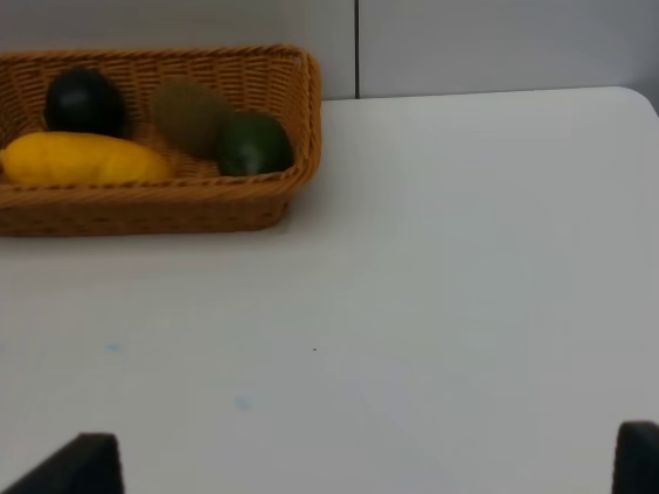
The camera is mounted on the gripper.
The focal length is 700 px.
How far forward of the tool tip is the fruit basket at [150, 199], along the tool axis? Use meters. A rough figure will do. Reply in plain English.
Projected onto the approach axis, the distance from the fingertips to the fruit basket at [150, 199] comes to 0.34 m.
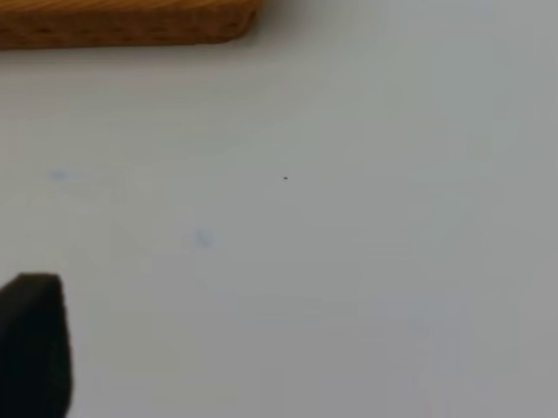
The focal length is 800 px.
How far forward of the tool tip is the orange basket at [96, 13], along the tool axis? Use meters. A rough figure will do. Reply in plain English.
Projected onto the approach axis, the distance from the fingertips to the orange basket at [96, 13] comes to 0.36 m.
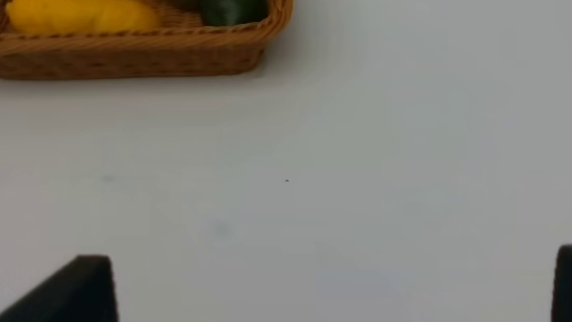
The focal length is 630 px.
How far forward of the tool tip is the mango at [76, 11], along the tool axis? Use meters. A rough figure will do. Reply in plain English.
Projected onto the approach axis, the distance from the fingertips to the mango at [76, 11] comes to 0.38 m.
